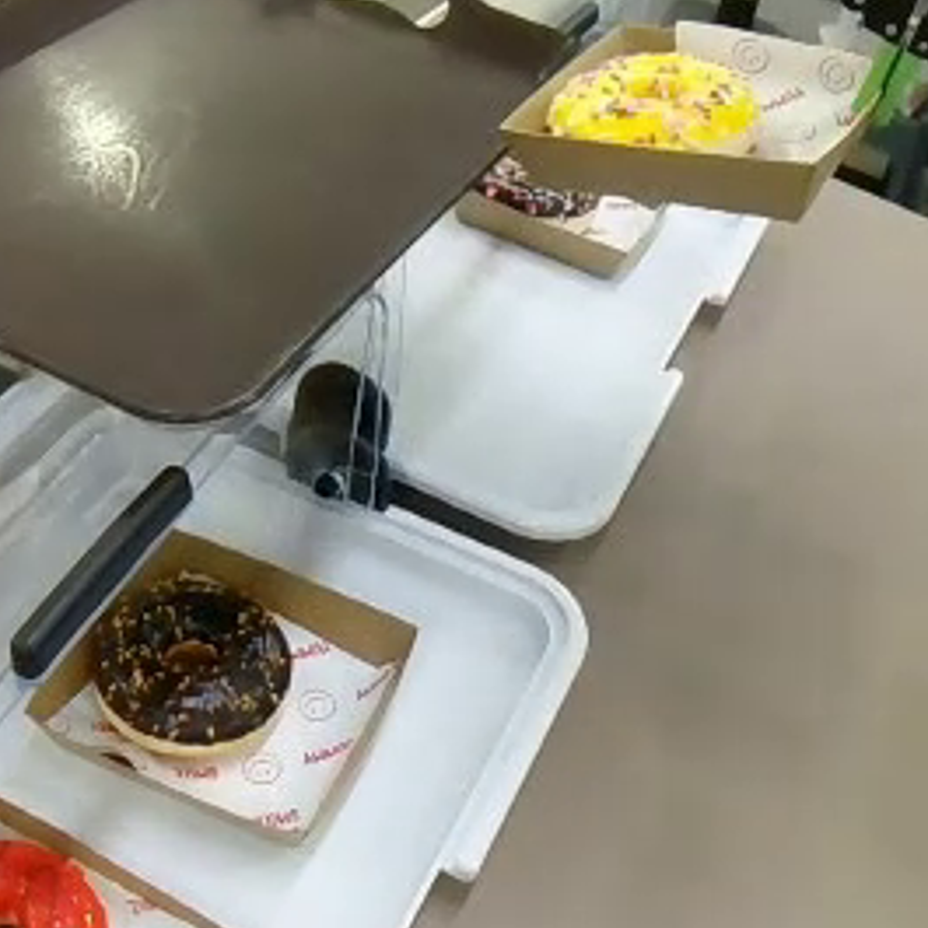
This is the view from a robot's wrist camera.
1. If the robot picked up the brown cardboard box @ (x=646, y=173), would it need to carry it left or right to reach the chocolate donut @ (x=187, y=656)?
Left
2. To get the chocolate donut @ (x=187, y=656) to the brown cardboard box @ (x=646, y=173), which way does it have to go in the frame: down or up?
Up
3. The yellow donut @ (x=684, y=103): which way does the chocolate donut @ (x=187, y=656) have to move to get there, right or left?
Right
4. As seen in the frame, should the chocolate donut @ (x=187, y=656) be carried up or down to reach the yellow donut @ (x=684, y=103)?
Up
5. Is the 12 centimetres finger gap wide enough to fit the chocolate donut @ (x=187, y=656)? Answer yes or no.
Yes
